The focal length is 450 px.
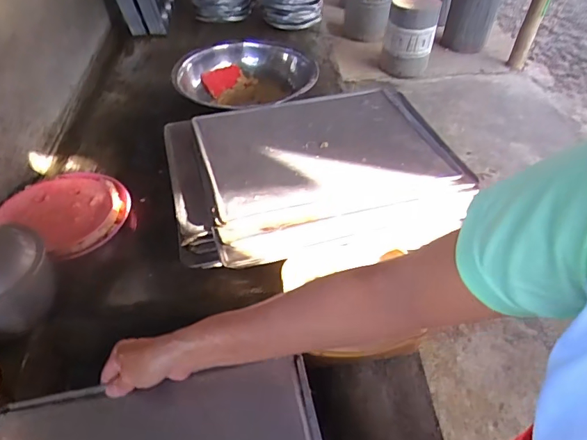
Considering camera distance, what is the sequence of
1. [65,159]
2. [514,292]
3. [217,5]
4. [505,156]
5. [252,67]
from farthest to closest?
[505,156], [217,5], [252,67], [65,159], [514,292]

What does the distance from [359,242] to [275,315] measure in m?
0.292

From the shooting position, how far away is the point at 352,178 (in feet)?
2.474

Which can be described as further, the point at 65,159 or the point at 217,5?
the point at 217,5

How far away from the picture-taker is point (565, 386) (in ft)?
0.816

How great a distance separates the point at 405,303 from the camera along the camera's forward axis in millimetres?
396

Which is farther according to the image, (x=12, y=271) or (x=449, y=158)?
(x=449, y=158)

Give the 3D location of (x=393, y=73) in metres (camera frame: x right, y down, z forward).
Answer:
(0.557, -0.811, 2.468)

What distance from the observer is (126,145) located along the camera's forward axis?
957mm

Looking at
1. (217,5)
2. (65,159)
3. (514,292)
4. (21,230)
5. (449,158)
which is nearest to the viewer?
(514,292)

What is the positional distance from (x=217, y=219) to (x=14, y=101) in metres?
0.504

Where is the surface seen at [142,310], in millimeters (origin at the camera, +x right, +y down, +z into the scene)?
(-232, 139, 684)

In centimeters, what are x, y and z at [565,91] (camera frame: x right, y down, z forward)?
(150.5, -71.1, 246.8)

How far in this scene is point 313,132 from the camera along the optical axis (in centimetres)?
85.1

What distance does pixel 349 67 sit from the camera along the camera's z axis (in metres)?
2.570

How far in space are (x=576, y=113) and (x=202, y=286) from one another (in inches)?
91.68

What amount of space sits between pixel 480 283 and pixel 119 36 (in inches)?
50.09

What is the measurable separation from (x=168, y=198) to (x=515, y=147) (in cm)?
180.3

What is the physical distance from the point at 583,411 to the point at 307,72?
3.220 feet

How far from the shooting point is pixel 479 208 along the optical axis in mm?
316

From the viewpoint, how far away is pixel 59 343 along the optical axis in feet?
2.237

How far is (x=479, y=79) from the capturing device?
8.066ft

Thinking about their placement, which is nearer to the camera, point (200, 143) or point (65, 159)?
point (200, 143)
